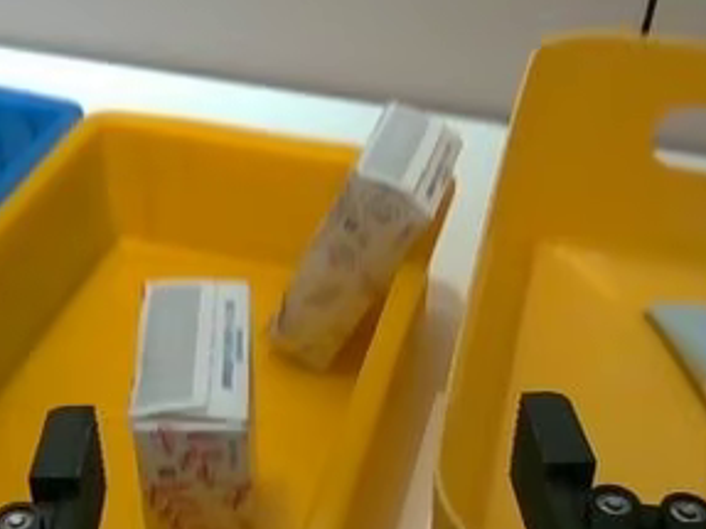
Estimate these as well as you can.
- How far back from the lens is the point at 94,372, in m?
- The point at 94,372 sits about 0.412 metres away.
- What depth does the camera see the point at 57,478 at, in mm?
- It's roughly 148 millimetres from the lens.
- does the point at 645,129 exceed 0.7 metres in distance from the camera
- no
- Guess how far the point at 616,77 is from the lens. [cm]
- The camera is 43.6 centimetres from the point at 616,77.
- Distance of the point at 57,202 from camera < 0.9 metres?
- yes
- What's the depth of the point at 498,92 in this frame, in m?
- I'd say 0.567 metres.
